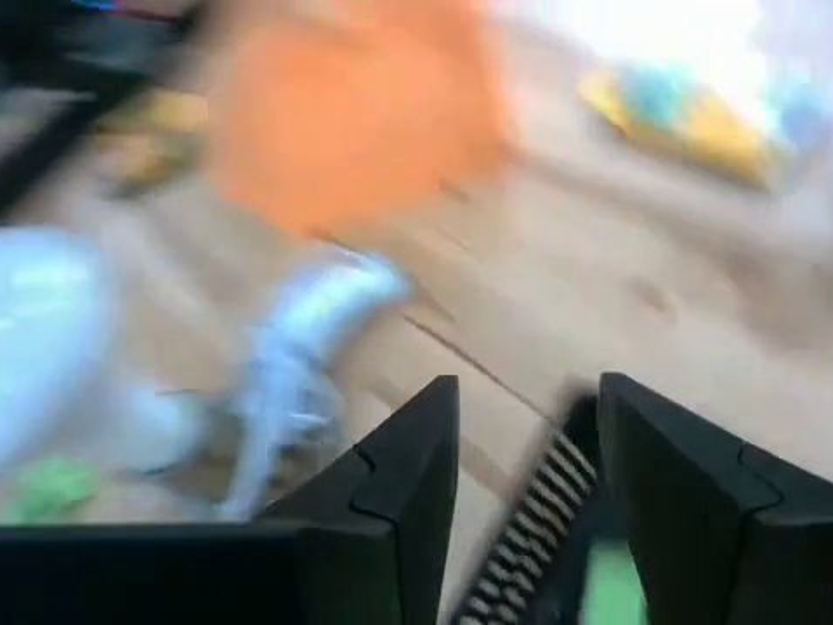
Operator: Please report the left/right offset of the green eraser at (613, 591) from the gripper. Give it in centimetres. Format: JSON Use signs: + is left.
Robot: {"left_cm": -3.9}
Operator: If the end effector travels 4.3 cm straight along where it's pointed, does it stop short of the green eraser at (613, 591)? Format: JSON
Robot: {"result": true}
